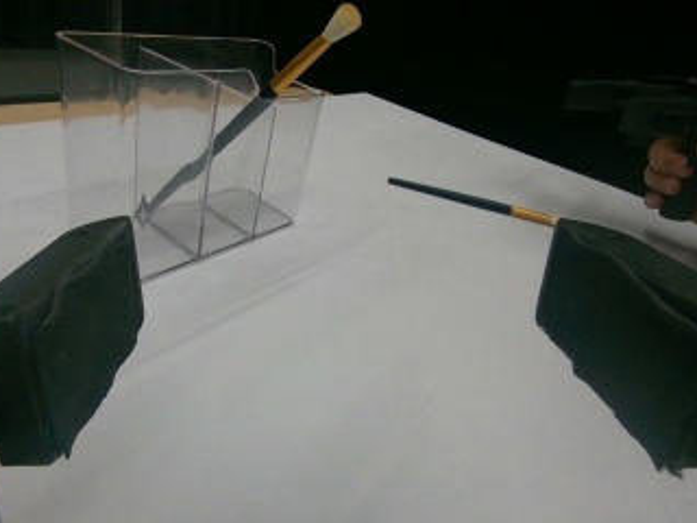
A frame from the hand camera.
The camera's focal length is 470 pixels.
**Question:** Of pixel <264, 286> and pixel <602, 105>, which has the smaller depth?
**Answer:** pixel <264, 286>

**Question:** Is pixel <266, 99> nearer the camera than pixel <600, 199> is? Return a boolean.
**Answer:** true

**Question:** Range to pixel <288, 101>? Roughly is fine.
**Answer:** 249 mm

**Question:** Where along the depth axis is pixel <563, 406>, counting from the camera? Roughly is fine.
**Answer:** 231 mm

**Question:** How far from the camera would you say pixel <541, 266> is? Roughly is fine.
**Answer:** 355 mm

